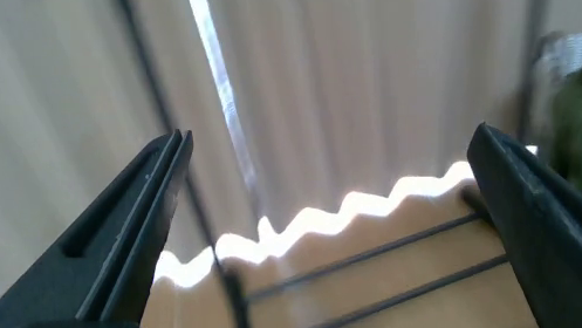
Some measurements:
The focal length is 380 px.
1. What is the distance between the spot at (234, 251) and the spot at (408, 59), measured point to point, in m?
0.792
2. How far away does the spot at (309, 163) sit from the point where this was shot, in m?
1.175
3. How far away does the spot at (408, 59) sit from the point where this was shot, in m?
1.088
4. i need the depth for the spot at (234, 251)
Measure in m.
1.258
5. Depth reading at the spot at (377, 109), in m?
1.133
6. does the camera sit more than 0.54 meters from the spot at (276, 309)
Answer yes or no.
yes
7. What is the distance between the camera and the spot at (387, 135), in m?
1.191
